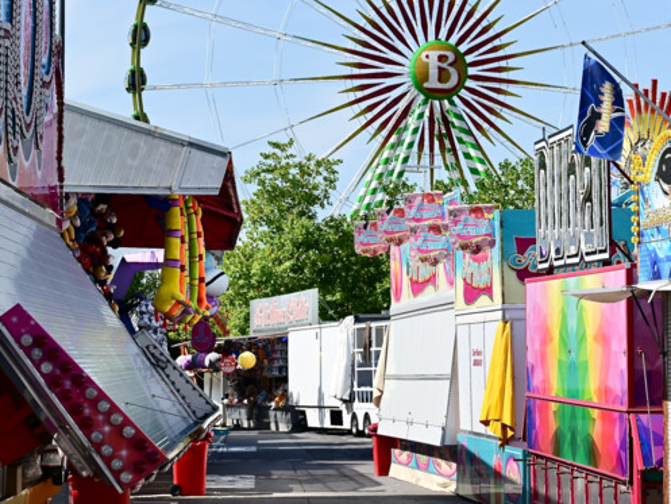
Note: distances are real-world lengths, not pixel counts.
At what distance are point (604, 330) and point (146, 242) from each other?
745cm

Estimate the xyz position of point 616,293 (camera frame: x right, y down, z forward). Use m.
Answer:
(2.67, 0.40, 13.57)

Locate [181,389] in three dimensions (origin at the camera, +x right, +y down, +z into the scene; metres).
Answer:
(-1.67, 1.49, 15.74)

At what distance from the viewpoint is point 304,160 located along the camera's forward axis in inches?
2087

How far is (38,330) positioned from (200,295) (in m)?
12.2

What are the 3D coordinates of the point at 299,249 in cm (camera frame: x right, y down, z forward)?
(-130, -10, 5166)

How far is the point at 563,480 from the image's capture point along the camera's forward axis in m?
16.9

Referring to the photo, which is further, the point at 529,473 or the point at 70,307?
the point at 529,473

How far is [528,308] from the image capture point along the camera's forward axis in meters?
18.6

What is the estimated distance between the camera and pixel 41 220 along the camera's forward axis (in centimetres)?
1175

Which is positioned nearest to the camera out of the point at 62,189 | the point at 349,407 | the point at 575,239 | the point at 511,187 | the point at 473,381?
the point at 62,189

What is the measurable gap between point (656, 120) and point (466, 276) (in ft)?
27.5

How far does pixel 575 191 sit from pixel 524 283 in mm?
3110

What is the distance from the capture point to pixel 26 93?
37.2 feet

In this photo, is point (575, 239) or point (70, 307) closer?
point (70, 307)

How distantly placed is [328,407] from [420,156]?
775 inches

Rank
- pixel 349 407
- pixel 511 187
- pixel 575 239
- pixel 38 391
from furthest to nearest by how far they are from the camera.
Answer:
pixel 511 187
pixel 349 407
pixel 575 239
pixel 38 391

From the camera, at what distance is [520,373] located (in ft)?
63.9

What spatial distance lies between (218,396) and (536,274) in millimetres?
34421

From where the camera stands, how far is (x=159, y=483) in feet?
78.3

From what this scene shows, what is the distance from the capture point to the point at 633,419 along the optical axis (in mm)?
14510

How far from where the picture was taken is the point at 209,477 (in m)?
26.7

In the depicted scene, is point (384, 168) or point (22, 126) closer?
point (22, 126)
